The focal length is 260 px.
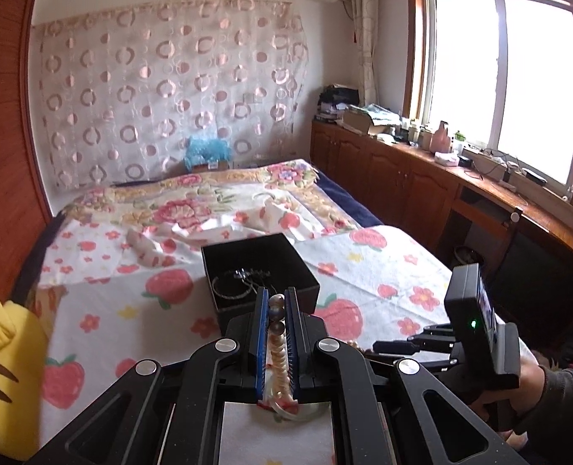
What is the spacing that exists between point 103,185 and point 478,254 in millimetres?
2825

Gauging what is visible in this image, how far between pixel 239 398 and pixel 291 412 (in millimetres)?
202

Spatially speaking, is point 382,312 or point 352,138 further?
point 352,138

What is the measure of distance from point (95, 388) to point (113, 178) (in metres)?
2.003

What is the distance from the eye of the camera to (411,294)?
37.1 cm

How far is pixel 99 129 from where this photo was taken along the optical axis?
4.775 feet

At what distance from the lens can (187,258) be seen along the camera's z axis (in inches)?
31.94

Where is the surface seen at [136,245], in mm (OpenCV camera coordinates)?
(-549, 49, 830)

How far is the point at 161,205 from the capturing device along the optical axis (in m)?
1.121

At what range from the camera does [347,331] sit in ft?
1.022

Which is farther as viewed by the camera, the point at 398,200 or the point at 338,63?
the point at 338,63

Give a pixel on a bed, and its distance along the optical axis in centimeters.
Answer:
(214, 202), 116.9 centimeters

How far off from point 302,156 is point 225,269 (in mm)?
2129

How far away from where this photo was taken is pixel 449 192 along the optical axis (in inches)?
46.44

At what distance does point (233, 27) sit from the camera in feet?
4.886

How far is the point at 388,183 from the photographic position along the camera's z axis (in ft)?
5.184

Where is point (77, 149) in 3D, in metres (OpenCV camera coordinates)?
(-1.606, -0.643, 1.434)

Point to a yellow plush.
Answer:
(4,365)

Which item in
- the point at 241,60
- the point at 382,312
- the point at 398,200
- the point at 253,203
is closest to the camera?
the point at 382,312

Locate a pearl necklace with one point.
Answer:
(277, 344)
